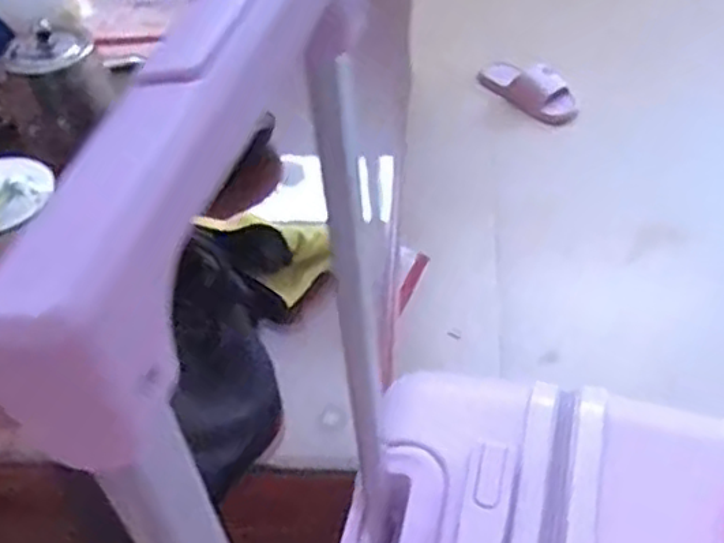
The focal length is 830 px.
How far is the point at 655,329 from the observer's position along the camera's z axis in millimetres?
1346

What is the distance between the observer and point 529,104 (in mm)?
1529

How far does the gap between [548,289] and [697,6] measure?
91.1 centimetres

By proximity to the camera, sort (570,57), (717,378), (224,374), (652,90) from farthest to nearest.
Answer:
(570,57), (652,90), (717,378), (224,374)

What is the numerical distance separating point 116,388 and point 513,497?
0.338m

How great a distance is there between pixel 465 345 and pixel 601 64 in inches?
42.18

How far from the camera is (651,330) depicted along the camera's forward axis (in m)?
1.344

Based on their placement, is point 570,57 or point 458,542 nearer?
point 458,542

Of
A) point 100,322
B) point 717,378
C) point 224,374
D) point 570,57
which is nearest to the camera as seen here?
point 100,322

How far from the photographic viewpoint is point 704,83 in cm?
181.7

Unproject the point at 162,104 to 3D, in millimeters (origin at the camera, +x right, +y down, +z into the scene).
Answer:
(-34, -29, 144)

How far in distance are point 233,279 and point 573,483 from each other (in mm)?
284

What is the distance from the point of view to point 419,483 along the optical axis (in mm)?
447

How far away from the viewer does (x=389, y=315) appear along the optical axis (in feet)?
2.230

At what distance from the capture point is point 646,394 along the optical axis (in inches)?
45.75

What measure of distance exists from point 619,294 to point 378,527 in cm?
102.8

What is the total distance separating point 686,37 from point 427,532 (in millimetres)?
1711

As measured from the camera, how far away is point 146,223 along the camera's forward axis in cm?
12.9

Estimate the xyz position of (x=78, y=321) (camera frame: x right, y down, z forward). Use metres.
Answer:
(-0.040, 0.007, 0.116)

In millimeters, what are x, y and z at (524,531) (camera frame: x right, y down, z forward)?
(83, 133, 421)

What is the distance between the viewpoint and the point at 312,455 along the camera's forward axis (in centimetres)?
58.1

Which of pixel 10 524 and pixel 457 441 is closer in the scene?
pixel 457 441

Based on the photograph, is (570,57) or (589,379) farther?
(570,57)
